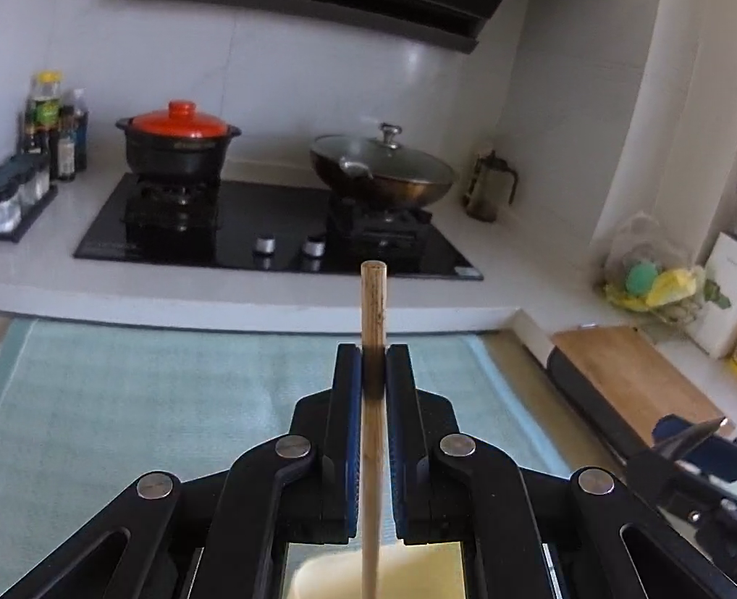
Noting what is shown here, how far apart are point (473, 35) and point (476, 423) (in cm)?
91.0

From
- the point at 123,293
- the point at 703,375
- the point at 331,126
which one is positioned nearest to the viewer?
the point at 123,293

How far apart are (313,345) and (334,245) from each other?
0.824 ft

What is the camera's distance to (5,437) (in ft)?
1.227

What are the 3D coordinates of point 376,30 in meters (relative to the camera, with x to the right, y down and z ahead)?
(0.021, -0.673, 0.980)

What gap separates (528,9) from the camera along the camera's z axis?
3.355 ft

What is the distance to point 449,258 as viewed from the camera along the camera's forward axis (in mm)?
914

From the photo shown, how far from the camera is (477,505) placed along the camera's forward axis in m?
0.068

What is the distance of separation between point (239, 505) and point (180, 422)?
48.4cm

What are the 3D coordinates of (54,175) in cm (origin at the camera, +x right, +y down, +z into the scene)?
(-72.2, -25.9, 81.2)

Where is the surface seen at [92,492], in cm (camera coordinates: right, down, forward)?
(-28.4, 21.2, 37.1)

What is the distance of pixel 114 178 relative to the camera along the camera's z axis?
0.903m

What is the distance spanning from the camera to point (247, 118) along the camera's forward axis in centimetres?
101.9

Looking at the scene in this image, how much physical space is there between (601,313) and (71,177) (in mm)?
1211

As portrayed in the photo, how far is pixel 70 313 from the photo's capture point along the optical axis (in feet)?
1.822

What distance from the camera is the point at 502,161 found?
1.137 meters

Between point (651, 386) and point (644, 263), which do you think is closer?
point (651, 386)

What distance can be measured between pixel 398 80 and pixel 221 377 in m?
0.883

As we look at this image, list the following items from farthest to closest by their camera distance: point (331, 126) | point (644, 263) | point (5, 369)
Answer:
point (331, 126) > point (644, 263) > point (5, 369)

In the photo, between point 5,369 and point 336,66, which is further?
point 336,66

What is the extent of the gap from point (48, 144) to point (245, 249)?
0.556 metres

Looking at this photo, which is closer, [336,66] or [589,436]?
[589,436]

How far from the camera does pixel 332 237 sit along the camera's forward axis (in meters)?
0.881
